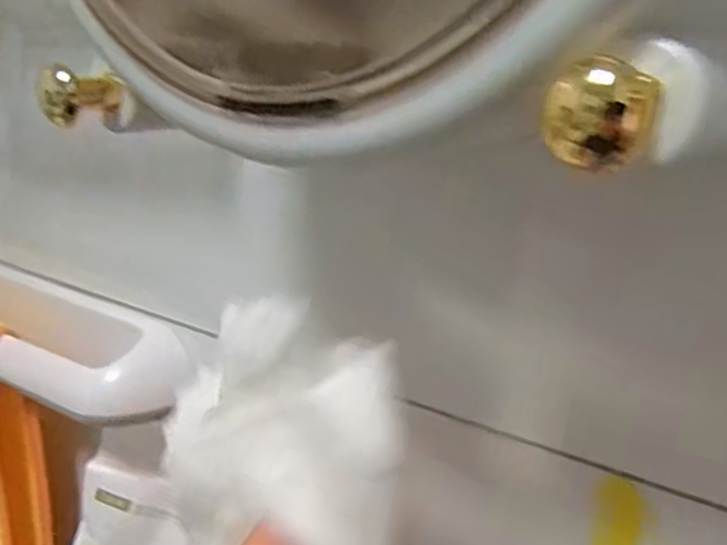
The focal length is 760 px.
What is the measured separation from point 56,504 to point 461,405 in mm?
365

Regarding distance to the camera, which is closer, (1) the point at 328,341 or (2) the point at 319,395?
(2) the point at 319,395

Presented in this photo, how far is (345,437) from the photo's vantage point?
0.663 ft

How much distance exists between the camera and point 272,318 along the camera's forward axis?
22.6 cm

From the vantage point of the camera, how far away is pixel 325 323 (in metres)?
0.382

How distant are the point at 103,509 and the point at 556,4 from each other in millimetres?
459

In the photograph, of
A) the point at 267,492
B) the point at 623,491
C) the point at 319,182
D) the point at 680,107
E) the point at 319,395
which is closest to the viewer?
the point at 680,107

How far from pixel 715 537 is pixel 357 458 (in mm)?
158

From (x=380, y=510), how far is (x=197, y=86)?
0.395 ft

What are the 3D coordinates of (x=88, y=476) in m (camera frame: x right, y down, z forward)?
(-0.176, 0.131, 0.488)

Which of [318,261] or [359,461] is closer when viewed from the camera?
[359,461]

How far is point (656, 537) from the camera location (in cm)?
29.3

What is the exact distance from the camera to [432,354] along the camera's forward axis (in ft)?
1.082

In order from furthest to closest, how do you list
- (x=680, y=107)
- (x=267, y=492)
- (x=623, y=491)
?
(x=623, y=491)
(x=267, y=492)
(x=680, y=107)

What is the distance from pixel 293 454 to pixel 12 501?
0.419 m

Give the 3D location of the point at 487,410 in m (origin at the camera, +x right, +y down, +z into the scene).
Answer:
(0.053, 0.059, 0.325)

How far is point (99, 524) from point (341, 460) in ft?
1.172

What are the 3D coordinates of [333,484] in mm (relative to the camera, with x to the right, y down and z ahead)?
(-8, 54, 195)

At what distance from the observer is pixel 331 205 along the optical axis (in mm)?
368

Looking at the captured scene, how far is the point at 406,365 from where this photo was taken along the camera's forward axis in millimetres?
332

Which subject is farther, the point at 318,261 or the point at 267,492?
the point at 318,261

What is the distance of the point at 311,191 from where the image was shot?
36.7 cm

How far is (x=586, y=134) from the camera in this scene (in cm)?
12.7
